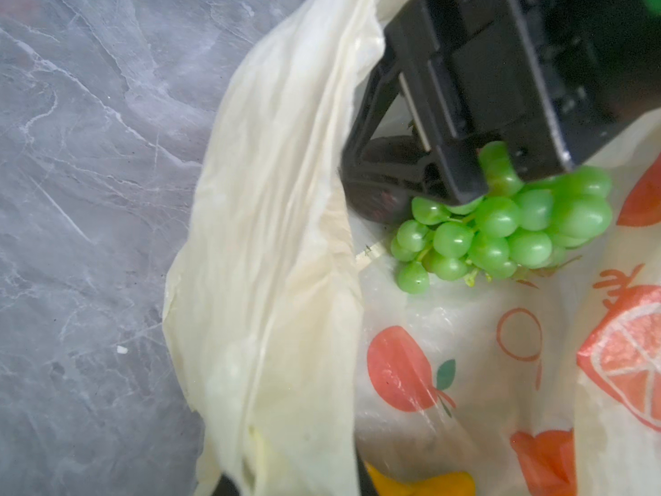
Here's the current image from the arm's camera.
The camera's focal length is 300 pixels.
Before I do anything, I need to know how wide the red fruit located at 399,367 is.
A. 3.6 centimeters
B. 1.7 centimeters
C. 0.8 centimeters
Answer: A.
